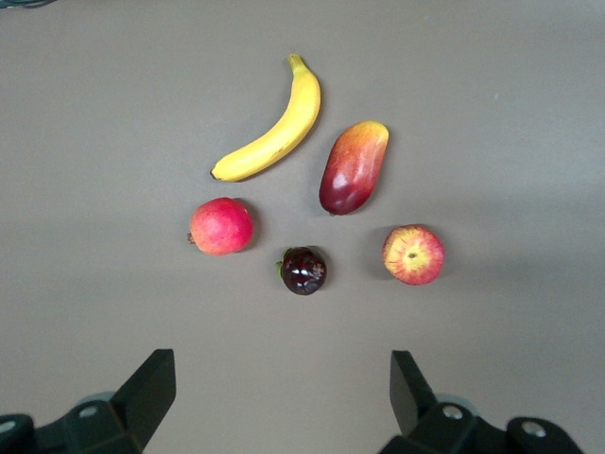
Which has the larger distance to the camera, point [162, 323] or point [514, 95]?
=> point [162, 323]
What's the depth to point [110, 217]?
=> ~548 millimeters
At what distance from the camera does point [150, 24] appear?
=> ~507 millimeters
